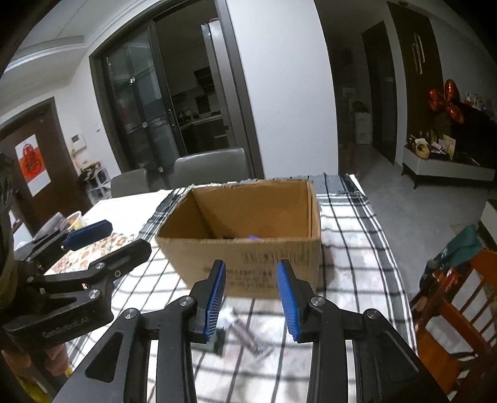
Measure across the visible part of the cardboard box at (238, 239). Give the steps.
Actual span ≈ 20.0 cm
Opposite edges: (236, 183), (241, 296)
Apparent span = √((241 − 236)² + (296 − 183)²) = 113 px
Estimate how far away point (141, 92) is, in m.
1.308
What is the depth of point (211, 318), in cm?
7.7
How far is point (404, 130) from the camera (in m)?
1.614
